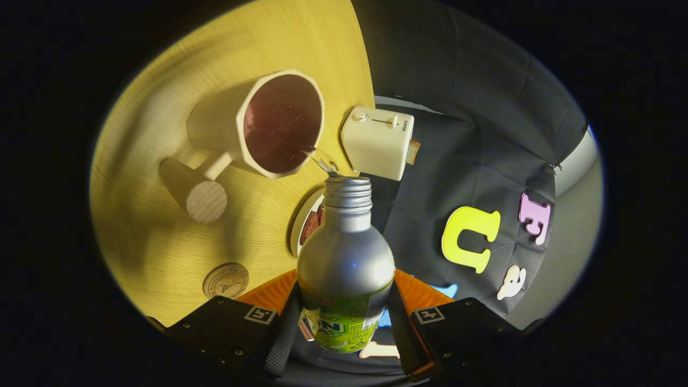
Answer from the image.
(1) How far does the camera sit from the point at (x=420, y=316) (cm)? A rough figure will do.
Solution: ~6 centimetres
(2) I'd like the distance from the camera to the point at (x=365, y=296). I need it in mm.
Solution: ~86 millimetres
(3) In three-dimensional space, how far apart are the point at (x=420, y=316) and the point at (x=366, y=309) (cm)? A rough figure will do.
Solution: ~4 centimetres
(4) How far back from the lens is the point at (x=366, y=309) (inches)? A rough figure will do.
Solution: ~4 inches
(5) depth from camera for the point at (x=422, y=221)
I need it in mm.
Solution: ~627 millimetres
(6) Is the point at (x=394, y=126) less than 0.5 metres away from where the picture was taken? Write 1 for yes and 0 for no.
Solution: 1
